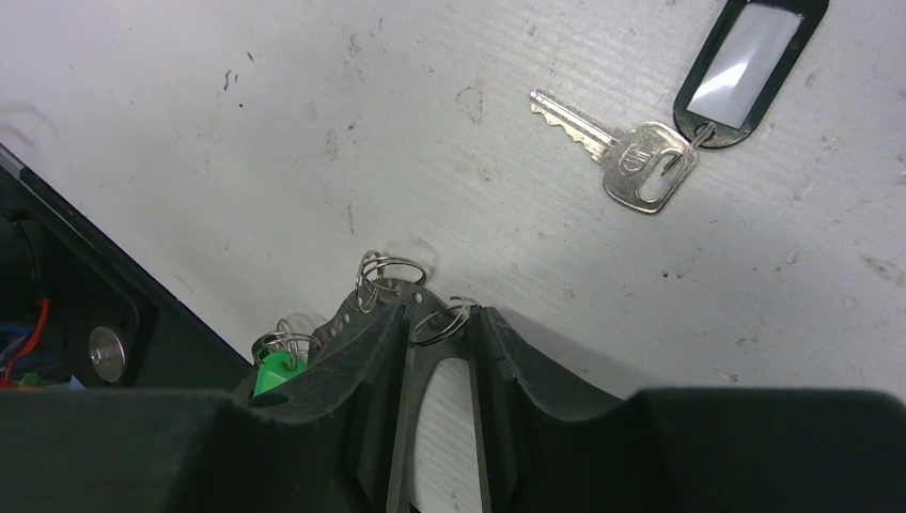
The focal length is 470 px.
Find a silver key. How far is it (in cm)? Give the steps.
Pixel: (634, 154)
Edges: (533, 90), (677, 187)
Size in the image = √((677 − 533)² + (187 − 90)²) = 174 px
Actual size ≈ 5.2 cm
Distance from the camera = focal length × actual size ÷ size in the image = 470 × 5.2 ÷ 174 = 14.0 cm
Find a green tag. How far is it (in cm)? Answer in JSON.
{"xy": [275, 368], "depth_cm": 19.7}
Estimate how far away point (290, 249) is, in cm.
19.4
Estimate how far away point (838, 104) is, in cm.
11.5
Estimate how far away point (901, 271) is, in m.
0.11
